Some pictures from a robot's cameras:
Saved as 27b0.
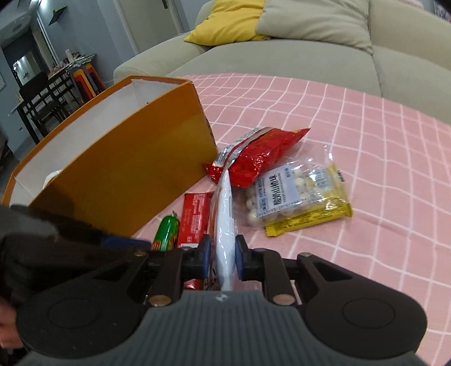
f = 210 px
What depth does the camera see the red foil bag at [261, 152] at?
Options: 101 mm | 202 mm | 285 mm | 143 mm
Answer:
202 mm
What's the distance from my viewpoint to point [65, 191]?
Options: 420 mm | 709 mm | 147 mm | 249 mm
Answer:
147 mm
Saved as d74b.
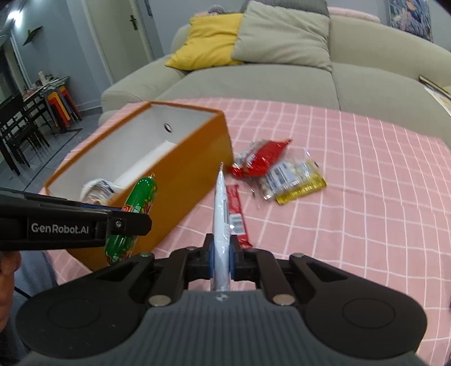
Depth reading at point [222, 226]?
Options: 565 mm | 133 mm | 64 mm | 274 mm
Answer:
133 mm
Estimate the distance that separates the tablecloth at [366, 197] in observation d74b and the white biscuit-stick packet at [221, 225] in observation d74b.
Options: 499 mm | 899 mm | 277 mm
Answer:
277 mm
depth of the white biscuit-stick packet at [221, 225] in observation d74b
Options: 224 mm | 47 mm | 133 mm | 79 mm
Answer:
133 mm
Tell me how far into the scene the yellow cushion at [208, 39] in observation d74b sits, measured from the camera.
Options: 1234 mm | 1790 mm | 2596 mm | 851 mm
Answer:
851 mm
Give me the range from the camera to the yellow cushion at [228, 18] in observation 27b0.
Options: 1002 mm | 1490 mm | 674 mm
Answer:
674 mm
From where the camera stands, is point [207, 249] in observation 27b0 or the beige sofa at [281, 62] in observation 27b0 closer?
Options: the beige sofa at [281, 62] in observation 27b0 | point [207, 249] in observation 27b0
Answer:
point [207, 249] in observation 27b0
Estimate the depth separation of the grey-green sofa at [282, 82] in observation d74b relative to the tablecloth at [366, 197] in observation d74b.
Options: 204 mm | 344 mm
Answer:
344 mm
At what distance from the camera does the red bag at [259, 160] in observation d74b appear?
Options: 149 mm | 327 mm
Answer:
327 mm
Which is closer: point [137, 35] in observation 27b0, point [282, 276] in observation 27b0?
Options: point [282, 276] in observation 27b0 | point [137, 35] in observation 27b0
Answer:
point [282, 276] in observation 27b0
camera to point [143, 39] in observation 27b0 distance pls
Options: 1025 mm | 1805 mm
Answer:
1805 mm
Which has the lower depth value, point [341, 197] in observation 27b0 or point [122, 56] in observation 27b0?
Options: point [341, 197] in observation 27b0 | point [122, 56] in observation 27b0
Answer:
point [341, 197] in observation 27b0
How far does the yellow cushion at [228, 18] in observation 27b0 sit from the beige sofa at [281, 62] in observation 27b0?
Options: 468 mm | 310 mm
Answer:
468 mm
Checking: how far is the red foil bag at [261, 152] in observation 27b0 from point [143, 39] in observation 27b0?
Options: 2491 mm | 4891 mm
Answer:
2491 mm
